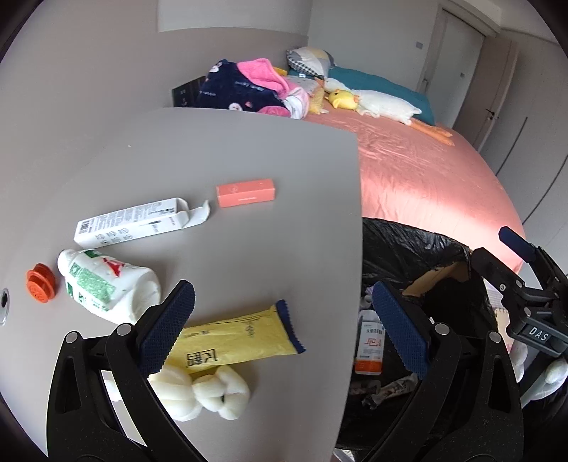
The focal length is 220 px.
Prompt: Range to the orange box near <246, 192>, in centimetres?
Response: 24.2 centimetres

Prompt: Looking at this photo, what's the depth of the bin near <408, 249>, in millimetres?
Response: 390 millimetres

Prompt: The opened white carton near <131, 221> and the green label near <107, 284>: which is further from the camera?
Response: The opened white carton

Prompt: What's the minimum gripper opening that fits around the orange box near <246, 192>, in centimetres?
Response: 2.7 centimetres

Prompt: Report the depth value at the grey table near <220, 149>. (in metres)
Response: 0.327 metres

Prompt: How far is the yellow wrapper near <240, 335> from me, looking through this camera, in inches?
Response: 5.6 inches

